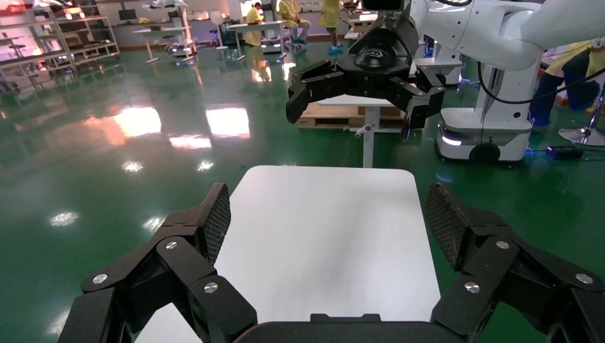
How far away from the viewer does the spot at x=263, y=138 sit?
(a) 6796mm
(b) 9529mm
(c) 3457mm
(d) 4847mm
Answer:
c
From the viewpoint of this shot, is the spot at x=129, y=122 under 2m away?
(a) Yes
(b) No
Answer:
b
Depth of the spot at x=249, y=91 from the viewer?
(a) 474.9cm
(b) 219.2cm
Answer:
a
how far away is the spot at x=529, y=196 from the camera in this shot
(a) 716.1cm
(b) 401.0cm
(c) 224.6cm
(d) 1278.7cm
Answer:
c
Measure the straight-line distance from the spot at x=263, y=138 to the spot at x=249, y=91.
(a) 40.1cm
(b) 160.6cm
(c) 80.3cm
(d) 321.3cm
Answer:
b
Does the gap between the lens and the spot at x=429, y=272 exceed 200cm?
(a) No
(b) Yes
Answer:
a
